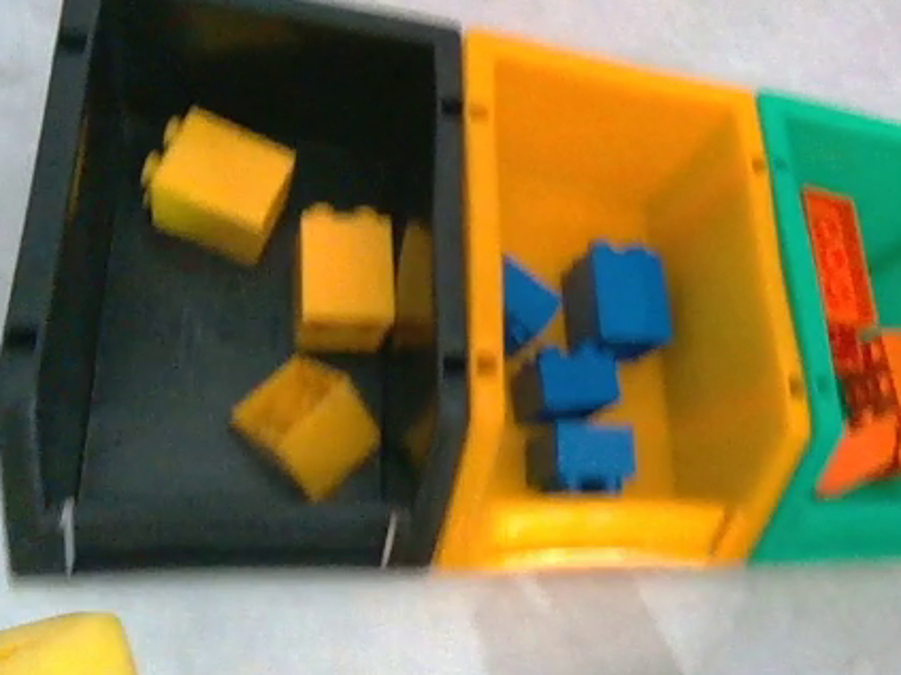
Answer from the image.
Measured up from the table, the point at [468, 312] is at 79 mm.
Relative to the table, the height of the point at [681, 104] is 73 mm.
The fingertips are 215 mm off the table.
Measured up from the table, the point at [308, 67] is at 55 mm.
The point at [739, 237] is 67 mm above the table.
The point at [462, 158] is 77 mm above the table.
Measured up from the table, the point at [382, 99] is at 46 mm.
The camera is 307 mm above the table.
